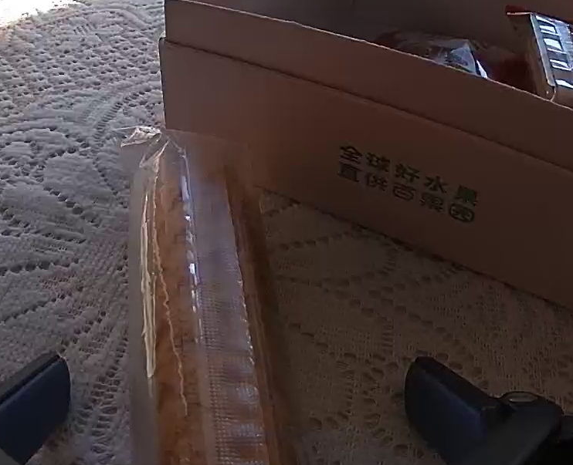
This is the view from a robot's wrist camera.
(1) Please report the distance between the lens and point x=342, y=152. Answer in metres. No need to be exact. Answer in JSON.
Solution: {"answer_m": 0.19}
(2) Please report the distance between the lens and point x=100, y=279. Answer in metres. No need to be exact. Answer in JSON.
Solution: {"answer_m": 0.18}
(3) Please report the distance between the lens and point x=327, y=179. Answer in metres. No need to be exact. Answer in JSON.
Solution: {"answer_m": 0.20}
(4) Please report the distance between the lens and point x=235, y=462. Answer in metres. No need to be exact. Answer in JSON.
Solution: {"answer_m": 0.11}
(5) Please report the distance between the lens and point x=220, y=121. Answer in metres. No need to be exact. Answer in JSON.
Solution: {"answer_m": 0.21}
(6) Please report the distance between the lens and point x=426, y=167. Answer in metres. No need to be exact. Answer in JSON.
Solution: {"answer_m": 0.18}
